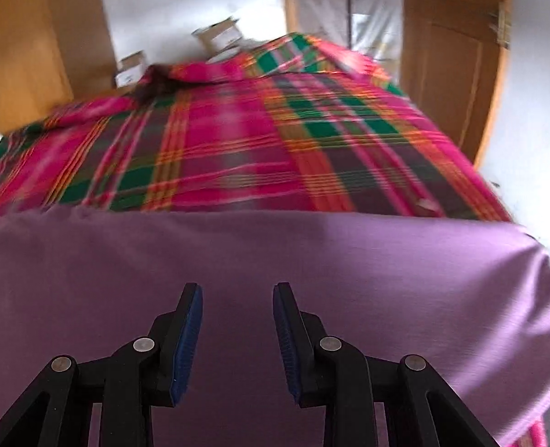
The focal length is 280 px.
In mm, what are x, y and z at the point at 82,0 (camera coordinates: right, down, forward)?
(-853, -1052, 765)

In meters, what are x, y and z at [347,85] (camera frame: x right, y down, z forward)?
(0.123, -0.223, 0.413)

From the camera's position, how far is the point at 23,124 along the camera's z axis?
824 mm

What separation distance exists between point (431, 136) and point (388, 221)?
198mm

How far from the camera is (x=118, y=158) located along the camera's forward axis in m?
0.279

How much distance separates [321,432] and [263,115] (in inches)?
12.69

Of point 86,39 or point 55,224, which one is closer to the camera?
point 55,224

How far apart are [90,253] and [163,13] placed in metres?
1.522

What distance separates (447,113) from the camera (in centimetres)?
116.7

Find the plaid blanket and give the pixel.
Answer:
[242, 149]

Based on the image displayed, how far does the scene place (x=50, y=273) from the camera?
0.460 ft

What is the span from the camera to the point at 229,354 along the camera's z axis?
119 millimetres

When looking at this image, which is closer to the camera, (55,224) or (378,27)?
(55,224)

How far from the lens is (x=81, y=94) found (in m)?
0.913

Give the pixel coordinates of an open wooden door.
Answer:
[452,18]

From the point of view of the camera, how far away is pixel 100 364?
0.214 feet

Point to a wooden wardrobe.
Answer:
(0, 32)

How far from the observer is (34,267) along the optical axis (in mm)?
142

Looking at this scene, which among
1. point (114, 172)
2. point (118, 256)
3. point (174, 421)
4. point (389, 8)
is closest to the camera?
point (174, 421)

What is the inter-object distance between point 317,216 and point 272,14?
1.459m
